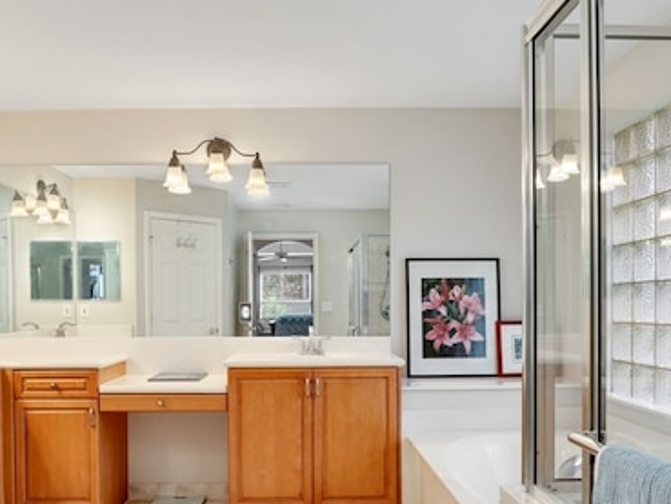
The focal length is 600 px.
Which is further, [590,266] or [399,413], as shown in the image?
[399,413]

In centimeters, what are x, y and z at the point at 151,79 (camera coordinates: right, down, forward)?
(-96, -89, 308)

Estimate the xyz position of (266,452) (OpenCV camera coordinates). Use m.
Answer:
(-0.37, 1.06, 3.11)

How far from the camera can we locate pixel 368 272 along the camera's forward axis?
3659 mm

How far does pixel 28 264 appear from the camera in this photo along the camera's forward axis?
3548mm

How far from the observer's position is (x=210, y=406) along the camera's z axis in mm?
3121

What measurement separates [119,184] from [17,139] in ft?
2.17

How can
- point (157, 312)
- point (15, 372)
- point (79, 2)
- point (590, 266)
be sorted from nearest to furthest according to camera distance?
point (590, 266), point (79, 2), point (15, 372), point (157, 312)

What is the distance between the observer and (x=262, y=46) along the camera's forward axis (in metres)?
2.72

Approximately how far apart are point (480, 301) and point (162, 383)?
6.31 feet

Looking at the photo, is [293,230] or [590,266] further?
[293,230]

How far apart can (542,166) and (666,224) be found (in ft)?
1.34

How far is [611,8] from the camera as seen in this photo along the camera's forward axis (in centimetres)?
138

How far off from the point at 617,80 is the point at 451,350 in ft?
7.89

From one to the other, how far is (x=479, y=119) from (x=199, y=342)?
219cm

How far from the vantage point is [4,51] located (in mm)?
2674

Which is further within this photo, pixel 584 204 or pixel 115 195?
pixel 115 195

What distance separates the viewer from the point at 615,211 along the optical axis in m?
1.40

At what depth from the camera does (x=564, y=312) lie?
145 cm

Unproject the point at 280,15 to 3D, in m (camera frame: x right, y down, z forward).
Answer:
(-0.23, -0.95, 2.43)

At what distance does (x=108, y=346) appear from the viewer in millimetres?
3556

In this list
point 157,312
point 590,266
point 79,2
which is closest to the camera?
point 590,266

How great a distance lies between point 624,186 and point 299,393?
6.84 feet
